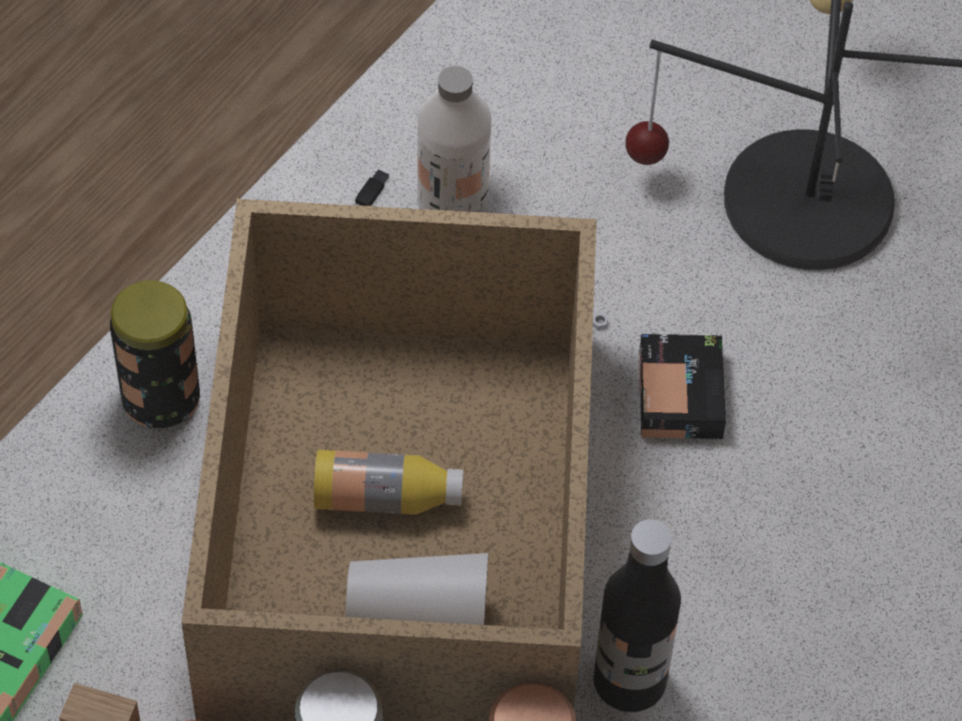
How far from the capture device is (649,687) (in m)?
2.14

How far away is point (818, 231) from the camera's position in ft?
7.97

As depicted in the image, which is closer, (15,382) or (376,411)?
(376,411)

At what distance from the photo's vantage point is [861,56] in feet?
7.50

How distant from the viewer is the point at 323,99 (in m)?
3.30

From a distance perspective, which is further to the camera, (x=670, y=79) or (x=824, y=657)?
(x=670, y=79)

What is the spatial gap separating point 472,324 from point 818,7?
434 mm

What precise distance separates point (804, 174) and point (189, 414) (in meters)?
0.61

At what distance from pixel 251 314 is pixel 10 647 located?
34.9 centimetres

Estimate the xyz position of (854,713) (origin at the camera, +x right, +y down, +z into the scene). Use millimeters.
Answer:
(302, 285, 2177)

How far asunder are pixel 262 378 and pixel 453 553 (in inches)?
9.44

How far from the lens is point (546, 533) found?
2260 mm

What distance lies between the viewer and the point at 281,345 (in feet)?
7.74

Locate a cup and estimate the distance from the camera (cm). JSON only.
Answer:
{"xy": [419, 589], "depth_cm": 213.5}

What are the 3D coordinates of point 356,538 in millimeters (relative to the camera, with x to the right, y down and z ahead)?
(-104, 149, 2253)

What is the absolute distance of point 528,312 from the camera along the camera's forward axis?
2.33m

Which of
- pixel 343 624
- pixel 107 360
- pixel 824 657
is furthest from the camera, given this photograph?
pixel 107 360

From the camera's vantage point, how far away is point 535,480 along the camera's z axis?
90.11 inches
